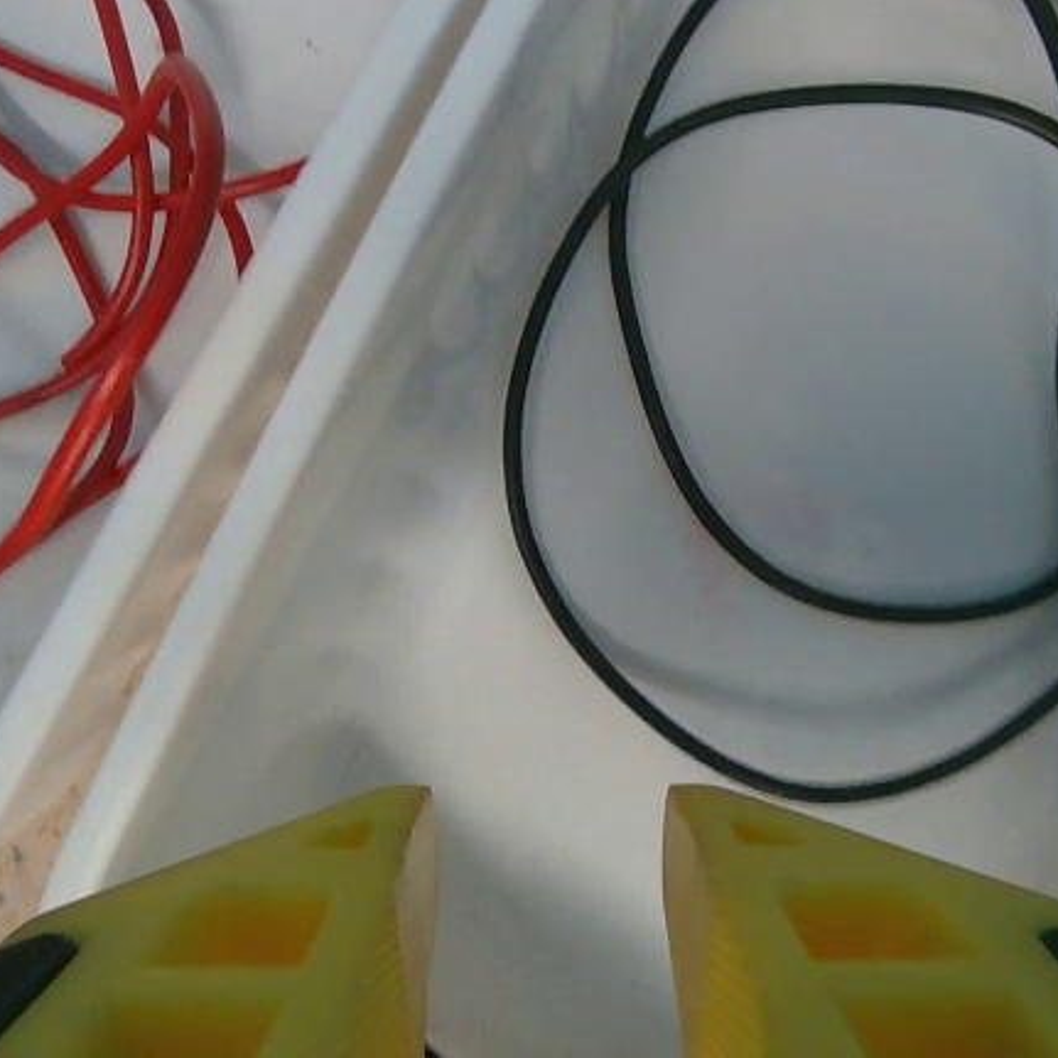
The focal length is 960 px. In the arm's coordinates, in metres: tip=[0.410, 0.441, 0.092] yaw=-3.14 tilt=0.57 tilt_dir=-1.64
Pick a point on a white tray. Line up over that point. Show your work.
White tray: pixel (853, 273)
Going straight down, the gripper lands at: (531, 728)
Error right in the picture ≈ 0.056 m
Error up in the picture ≈ 0.078 m
Picture right, in the arm's axes = (cos(yaw), sin(yaw)) = (cos(-3.14), sin(-3.14)) = (-1.000, -0.002)
Picture up, in the arm's axes = (-sin(yaw), cos(yaw)) = (0.002, -1.000)
Move = error right × picture right + error up × picture up = 0.056 × (-1.000, -0.002) + 0.078 × (0.002, -1.000) = (-0.056, -0.078) m
Target = tip + move = (0.410, 0.441) + (-0.056, -0.078) = (0.354, 0.363) m
Distance to move = √((-0.056)² + (-0.078)²) = 0.096 m
Lined up to begin with (within 0.02 m)? 0.096 ≥ 0.02, so no
